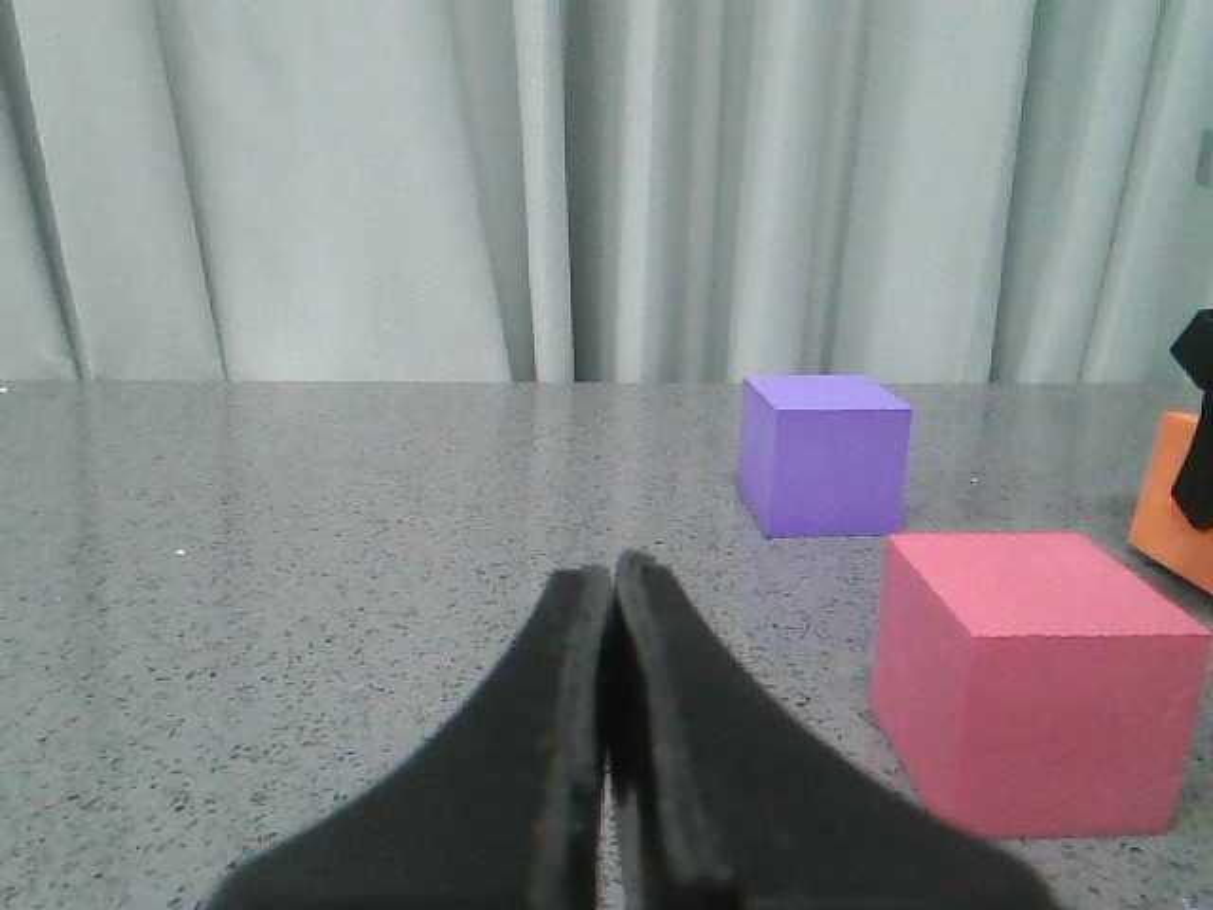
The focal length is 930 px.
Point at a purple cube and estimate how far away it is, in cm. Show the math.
Position in the image: (823, 436)
Endpoints: (740, 455), (906, 455)
Size in the image = 906 − 740 = 166 px
Actual size ≈ 7.9 cm
Depth = focal length × actual size ÷ size in the image = 930 × 7.9 ÷ 166 = 44.3 cm
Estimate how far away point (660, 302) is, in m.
0.672
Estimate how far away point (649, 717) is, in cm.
8.3
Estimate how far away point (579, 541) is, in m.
0.409
